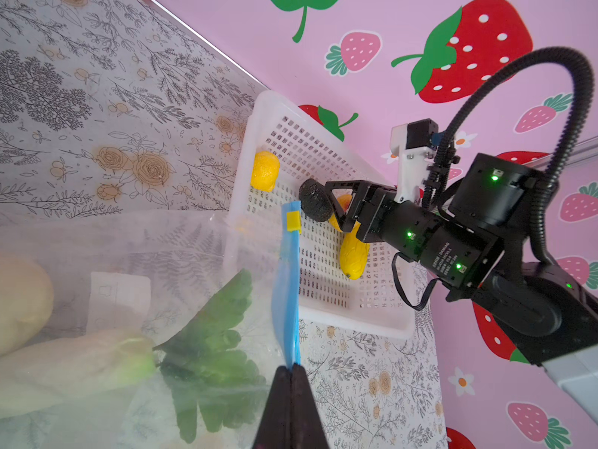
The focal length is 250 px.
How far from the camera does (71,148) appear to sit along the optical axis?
26.5 cm

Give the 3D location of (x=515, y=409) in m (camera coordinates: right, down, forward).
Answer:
(0.491, 0.392, 0.568)

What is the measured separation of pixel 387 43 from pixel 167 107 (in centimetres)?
37.9

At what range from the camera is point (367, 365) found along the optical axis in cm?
47.6

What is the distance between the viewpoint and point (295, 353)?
0.094 meters

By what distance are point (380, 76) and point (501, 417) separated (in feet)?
2.487

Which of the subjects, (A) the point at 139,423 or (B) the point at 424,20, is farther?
(B) the point at 424,20

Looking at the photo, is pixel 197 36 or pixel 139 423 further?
pixel 197 36

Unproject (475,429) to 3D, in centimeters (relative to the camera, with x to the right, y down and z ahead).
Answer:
(43.2, 47.0, 61.0)

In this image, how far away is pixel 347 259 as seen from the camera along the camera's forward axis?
1.516ft

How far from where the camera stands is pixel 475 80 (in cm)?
50.2

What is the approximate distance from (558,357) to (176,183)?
1.385 feet

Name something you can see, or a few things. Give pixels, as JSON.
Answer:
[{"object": "pale vegetable", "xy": [55, 369]}]

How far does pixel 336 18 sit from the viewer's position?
1.392 ft

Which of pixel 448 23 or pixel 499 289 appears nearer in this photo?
pixel 499 289

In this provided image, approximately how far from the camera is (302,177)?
459 millimetres

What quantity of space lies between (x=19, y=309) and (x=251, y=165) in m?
0.220

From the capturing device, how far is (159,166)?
0.322 meters
